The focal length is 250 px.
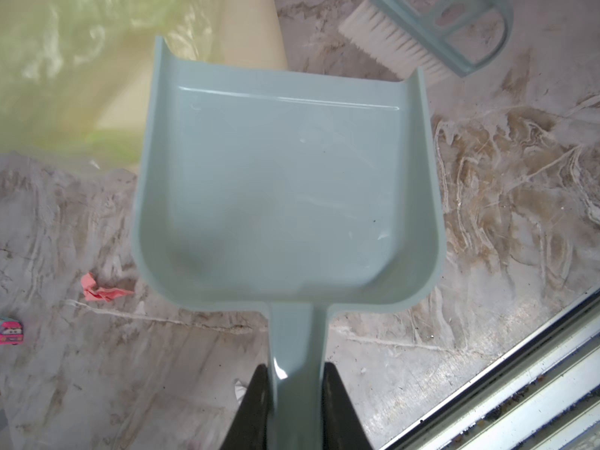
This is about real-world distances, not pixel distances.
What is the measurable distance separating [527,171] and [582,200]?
52 millimetres

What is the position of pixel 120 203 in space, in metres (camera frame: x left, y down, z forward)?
(0.276, -0.030, 0.383)

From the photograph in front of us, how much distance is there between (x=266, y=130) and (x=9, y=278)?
1.793 feet

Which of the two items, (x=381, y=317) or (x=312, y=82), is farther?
(x=381, y=317)

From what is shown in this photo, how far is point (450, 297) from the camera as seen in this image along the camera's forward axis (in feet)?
0.86

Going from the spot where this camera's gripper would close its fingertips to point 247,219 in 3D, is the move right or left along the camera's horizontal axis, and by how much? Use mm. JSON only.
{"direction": "left", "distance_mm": 22}

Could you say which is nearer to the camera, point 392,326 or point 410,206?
point 410,206

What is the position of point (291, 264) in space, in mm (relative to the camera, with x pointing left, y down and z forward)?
(4, 18, 119)

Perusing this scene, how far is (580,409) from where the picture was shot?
0.23 meters

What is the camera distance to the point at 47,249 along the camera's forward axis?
1.292 ft

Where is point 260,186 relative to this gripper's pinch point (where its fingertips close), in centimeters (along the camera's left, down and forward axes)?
(1.6, -7.3, 3.3)

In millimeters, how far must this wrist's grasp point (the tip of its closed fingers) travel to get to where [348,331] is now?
200

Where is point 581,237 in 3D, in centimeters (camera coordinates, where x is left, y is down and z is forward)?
(-27.2, 1.2, 25.3)

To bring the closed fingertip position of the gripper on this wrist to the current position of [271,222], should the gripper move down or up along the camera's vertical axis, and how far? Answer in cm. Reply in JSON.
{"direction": "up", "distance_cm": 5.6}

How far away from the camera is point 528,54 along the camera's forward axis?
0.30m

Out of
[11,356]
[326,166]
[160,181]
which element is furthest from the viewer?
[11,356]

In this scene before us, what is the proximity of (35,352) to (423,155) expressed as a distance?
21.62 inches

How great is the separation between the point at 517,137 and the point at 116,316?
53.7cm

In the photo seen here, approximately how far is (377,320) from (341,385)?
0.692 ft

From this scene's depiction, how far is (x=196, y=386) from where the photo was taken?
296 millimetres

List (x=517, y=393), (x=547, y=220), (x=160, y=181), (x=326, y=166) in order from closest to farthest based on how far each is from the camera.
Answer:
(x=160, y=181) < (x=326, y=166) < (x=517, y=393) < (x=547, y=220)

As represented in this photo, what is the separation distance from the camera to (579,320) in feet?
0.79

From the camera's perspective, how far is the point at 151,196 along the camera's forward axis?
10.2 cm

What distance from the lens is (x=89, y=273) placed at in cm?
36.4

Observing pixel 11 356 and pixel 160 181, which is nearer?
pixel 160 181

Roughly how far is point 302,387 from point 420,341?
0.23 metres

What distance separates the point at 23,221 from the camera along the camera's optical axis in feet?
1.38
